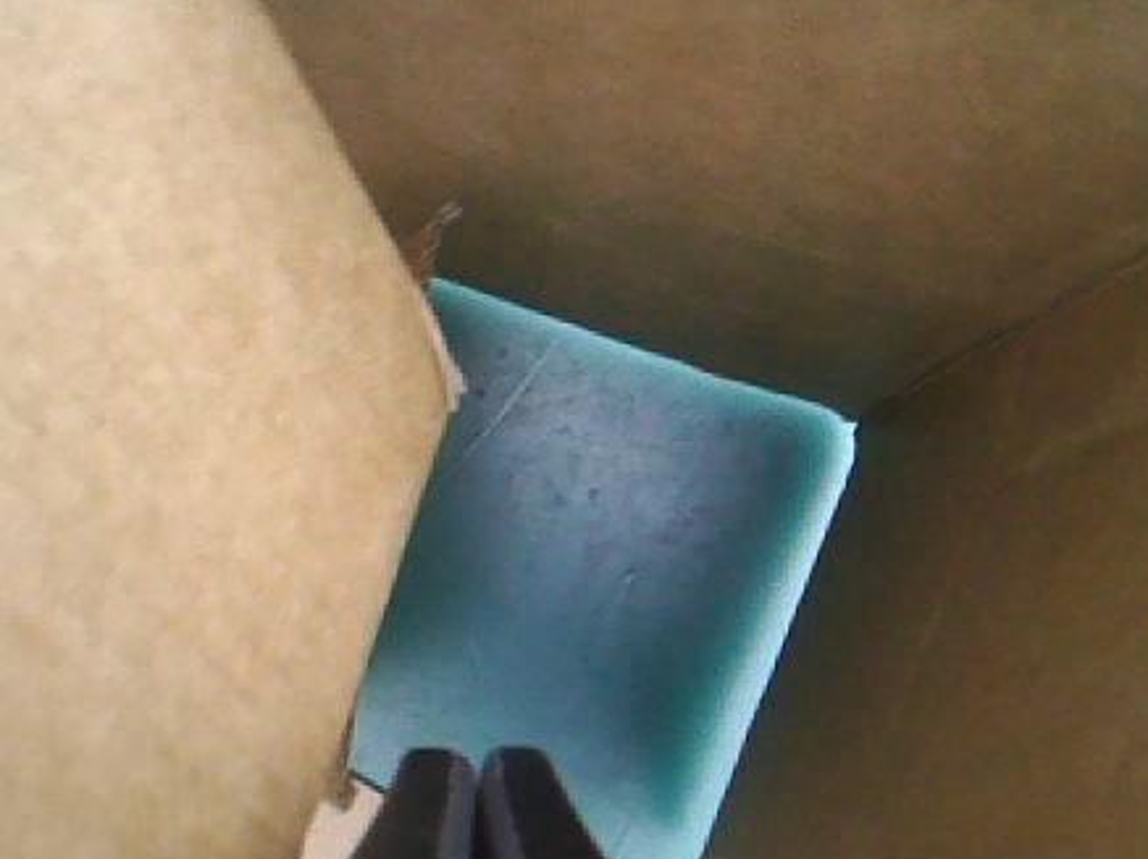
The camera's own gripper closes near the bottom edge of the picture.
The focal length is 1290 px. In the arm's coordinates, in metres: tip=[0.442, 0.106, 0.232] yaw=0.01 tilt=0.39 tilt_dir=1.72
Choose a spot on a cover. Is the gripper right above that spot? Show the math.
Cover: pixel (595, 563)
Where the gripper would land: (501, 674)
Gap right in the image ≈ 0.019 m
Gap up in the image ≈ 0.024 m
Image right, in the arm's axes = (cos(yaw), sin(yaw)) = (cos(0.01), sin(0.01)) = (1.000, 0.010)
Image up, in the arm's axes = (-sin(yaw), cos(yaw)) = (-0.010, 1.000)
Move = gap right × image right + gap up × image up = 0.019 × (1.000, 0.010) + 0.024 × (-0.010, 1.000) = (0.019, 0.024) m
New position = tip + move = (0.442, 0.106) + (0.019, 0.024) = (0.461, 0.130) m
Length of the move = √(0.019² + 0.024²) = 0.031 m
Lined up (within 0.02 m)? 0.031 ≥ 0.02, so no
